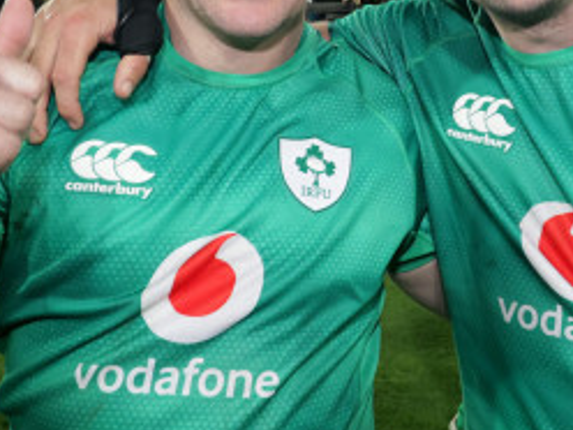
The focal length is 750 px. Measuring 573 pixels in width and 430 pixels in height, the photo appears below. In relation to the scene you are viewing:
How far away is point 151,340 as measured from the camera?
1.71m

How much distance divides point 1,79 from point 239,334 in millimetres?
772

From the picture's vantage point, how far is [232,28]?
69.7 inches

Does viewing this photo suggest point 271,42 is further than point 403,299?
No

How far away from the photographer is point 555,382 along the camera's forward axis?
1748mm

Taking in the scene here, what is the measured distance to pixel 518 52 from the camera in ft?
6.11

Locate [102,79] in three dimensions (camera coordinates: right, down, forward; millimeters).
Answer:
(-434, -331, 1856)

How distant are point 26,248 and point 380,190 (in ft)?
2.68

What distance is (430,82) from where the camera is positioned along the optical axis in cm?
205

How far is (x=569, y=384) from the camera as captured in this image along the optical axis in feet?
5.67

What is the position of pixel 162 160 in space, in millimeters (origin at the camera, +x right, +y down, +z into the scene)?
(-275, -130, 1770)

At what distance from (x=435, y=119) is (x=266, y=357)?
0.77 m

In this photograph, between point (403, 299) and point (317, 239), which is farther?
point (403, 299)

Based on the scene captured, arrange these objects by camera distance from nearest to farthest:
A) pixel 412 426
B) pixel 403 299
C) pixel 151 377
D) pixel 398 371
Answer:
1. pixel 151 377
2. pixel 412 426
3. pixel 398 371
4. pixel 403 299

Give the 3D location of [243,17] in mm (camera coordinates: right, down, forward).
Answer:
(-99, -470, 1760)

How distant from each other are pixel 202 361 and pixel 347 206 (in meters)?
0.47

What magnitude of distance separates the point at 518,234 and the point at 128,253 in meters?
0.90

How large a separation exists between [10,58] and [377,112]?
1.00m

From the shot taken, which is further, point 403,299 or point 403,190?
point 403,299

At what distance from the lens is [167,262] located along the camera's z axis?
1.71 meters

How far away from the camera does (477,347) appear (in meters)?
1.99

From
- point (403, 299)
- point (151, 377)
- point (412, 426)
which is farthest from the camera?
point (403, 299)

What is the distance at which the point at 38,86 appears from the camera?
3.89ft
